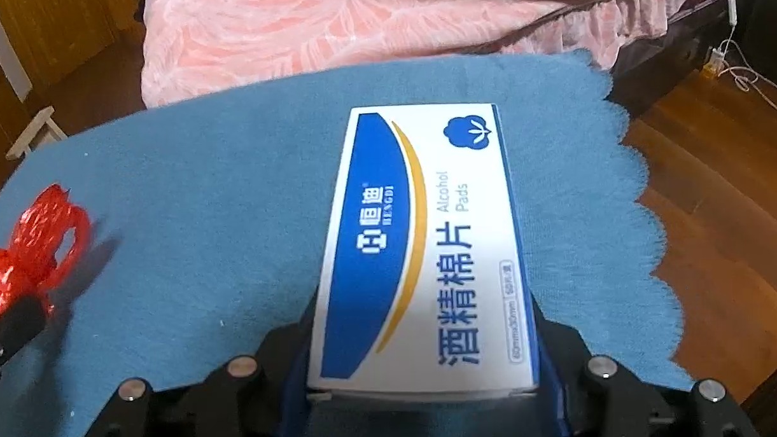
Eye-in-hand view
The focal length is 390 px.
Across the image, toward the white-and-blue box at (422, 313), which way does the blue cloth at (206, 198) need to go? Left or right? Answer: right
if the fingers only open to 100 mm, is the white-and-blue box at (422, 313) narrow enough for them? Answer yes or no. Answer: yes
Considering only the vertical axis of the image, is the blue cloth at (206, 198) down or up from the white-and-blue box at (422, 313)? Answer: up
